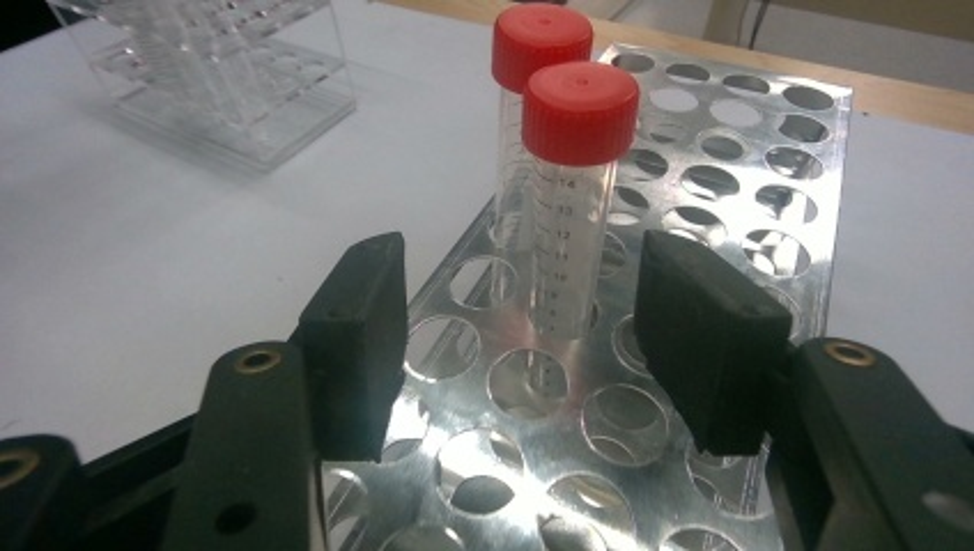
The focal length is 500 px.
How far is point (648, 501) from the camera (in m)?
0.101
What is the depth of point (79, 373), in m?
0.207
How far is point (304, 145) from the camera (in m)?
0.305
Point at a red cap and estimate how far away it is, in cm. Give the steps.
Position in the image: (543, 30)
Edge pixels: (495, 49), (589, 49)
Span in the image = 589 - 495 = 94 px
Physical span ≈ 1.9 cm
Depth = focal length * physical span / span in the image = 500 * 1.9 / 94 = 10.1 cm
